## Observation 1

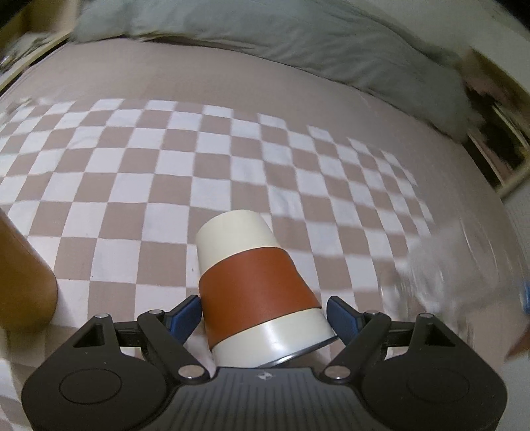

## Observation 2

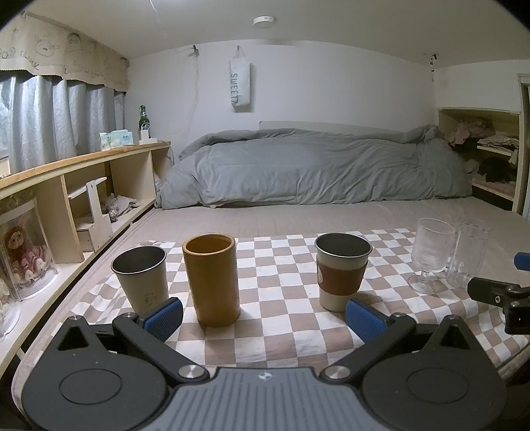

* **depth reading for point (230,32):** 104.2cm
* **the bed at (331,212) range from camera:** 106.2cm
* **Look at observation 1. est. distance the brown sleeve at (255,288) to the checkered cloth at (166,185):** 15.8cm
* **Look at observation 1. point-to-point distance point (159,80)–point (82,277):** 49.9cm
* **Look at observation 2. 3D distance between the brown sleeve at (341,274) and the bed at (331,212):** 77.6cm
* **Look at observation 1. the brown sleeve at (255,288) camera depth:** 12.5cm
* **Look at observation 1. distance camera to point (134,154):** 23.2cm
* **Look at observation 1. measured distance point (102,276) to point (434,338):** 21.8cm
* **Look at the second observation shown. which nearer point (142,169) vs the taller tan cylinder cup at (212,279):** the taller tan cylinder cup at (212,279)
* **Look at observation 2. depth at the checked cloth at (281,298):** 40.2cm
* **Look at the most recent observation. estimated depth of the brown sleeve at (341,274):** 32.9cm
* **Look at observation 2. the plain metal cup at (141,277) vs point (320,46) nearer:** the plain metal cup at (141,277)
